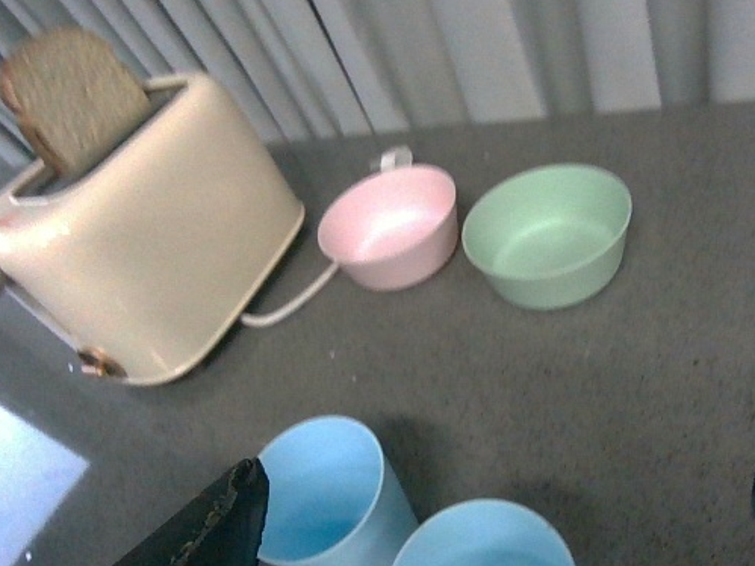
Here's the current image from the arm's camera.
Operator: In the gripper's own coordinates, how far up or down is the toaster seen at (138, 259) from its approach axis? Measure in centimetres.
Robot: down 9.8
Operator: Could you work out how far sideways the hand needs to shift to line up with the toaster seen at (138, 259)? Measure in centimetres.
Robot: left 22.8
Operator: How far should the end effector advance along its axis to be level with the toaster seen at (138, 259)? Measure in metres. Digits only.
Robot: 0.320
